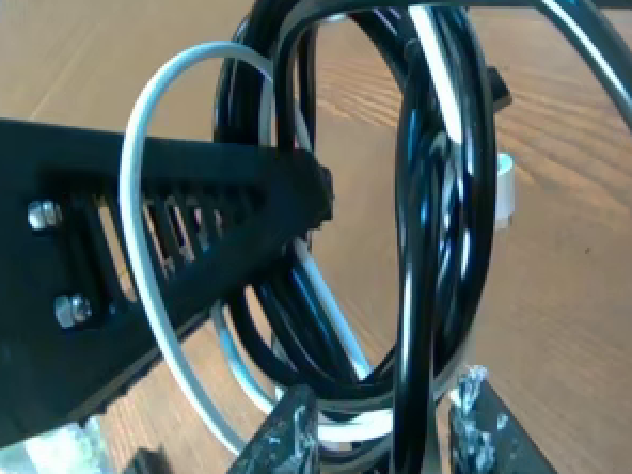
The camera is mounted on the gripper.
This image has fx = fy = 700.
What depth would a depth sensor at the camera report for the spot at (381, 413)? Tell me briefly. About 13.7 centimetres.
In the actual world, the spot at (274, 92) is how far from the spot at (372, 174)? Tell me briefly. Roughly 50.6 centimetres in a straight line.
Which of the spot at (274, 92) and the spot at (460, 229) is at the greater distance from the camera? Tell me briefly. That's the spot at (274, 92).
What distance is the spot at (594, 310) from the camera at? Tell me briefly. Roughly 40.7 centimetres from the viewpoint.
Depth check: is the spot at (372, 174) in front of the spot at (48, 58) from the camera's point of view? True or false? true
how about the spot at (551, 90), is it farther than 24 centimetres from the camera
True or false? true
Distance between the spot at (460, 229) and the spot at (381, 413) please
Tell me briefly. My estimate is 4.5 centimetres.
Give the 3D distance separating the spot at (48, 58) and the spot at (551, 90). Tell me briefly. Close to 63.4 centimetres.
